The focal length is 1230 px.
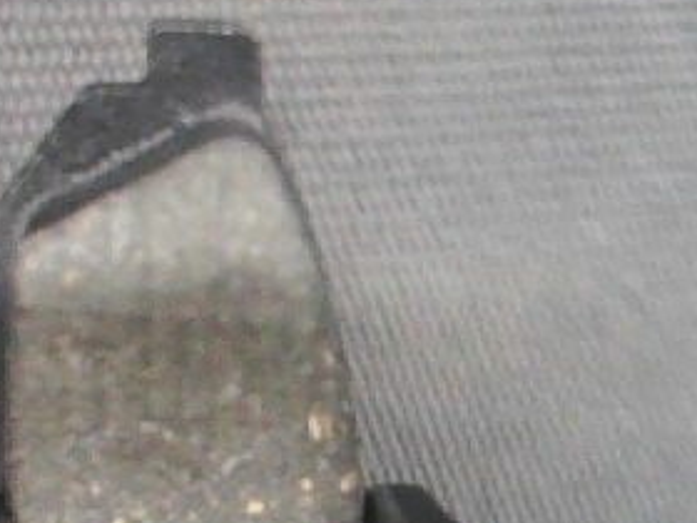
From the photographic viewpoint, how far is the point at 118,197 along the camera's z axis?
0.369 feet

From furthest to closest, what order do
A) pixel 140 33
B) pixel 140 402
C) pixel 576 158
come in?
1. pixel 576 158
2. pixel 140 33
3. pixel 140 402

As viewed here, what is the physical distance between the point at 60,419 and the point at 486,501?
0.064m

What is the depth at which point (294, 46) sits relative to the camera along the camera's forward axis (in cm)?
14.2

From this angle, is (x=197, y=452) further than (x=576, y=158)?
No

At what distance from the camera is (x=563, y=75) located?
0.506 feet

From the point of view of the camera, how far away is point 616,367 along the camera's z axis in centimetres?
16.0

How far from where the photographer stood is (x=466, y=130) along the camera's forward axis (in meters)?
0.150

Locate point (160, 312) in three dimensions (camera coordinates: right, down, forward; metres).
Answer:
(-0.017, 0.005, 0.111)

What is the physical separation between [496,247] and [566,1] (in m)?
0.031

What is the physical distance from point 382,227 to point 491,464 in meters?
0.033

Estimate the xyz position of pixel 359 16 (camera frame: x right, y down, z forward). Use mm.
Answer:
(1, -28, 144)

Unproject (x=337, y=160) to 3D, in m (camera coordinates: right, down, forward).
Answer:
(-0.001, -0.012, 0.145)

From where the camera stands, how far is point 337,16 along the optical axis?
14.3cm

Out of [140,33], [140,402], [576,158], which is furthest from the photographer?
[576,158]

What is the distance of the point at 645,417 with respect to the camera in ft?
0.533

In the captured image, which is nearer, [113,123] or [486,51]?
[113,123]

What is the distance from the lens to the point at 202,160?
0.113 metres

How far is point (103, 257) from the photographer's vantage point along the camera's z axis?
4.36 inches

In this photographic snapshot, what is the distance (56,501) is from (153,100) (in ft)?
0.137

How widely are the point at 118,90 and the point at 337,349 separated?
0.039 metres

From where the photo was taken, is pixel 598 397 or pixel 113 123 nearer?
pixel 113 123
